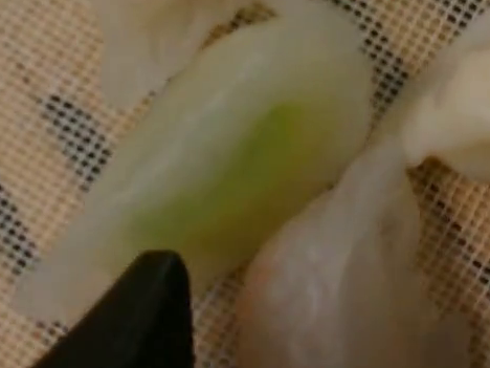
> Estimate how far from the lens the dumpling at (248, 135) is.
11.7 cm
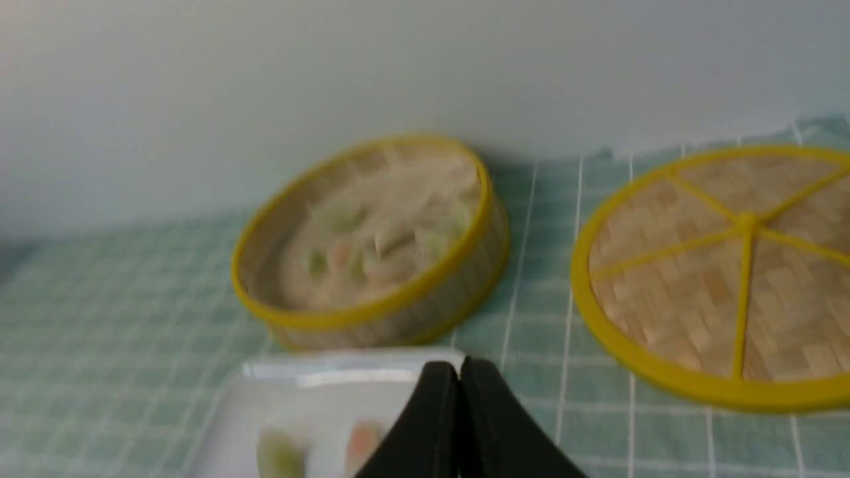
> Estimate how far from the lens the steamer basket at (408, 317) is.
47.9 cm
